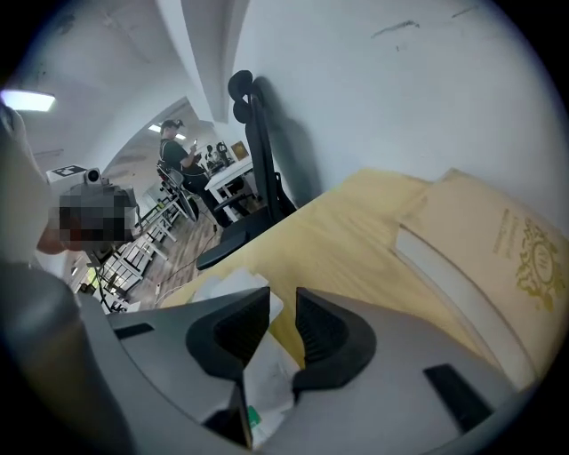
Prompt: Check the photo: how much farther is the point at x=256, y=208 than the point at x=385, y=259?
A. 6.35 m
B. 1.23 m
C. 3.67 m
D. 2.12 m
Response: D

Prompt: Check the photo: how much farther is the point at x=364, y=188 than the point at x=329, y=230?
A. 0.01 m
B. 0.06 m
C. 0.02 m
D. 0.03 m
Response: D

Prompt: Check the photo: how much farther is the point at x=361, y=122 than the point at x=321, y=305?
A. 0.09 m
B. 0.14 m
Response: B

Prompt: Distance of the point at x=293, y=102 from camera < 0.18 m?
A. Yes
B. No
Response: B

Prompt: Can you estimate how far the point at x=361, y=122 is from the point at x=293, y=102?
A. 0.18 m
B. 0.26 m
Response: B

